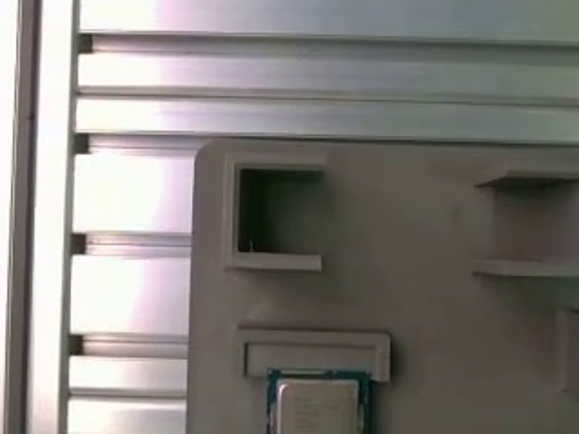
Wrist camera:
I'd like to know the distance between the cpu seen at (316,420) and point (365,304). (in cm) Somewhere around 4.7 centimetres.
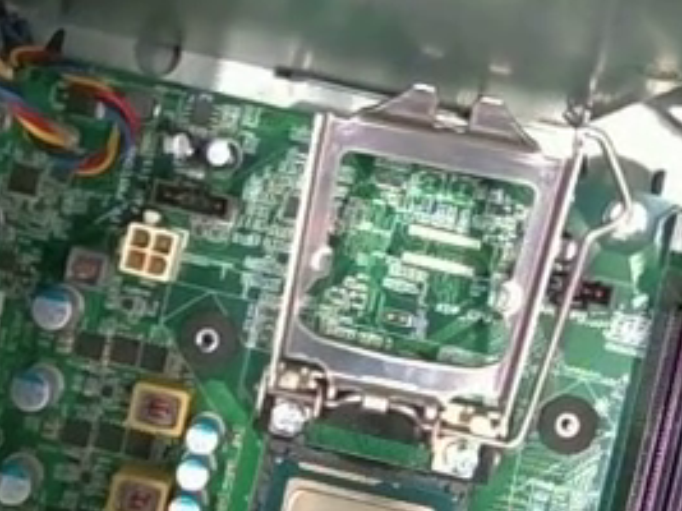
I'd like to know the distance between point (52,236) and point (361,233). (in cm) Somewhere around 6.4 centimetres.
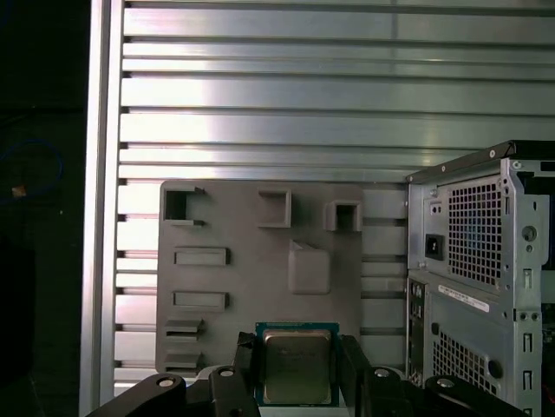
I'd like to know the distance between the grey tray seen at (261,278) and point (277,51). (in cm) Somewhere around 25.0 centimetres.
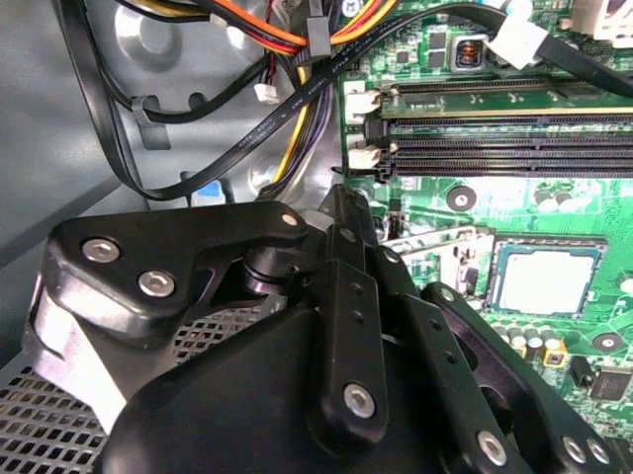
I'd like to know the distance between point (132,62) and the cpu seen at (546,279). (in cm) Somewhere around 20.6 centimetres.
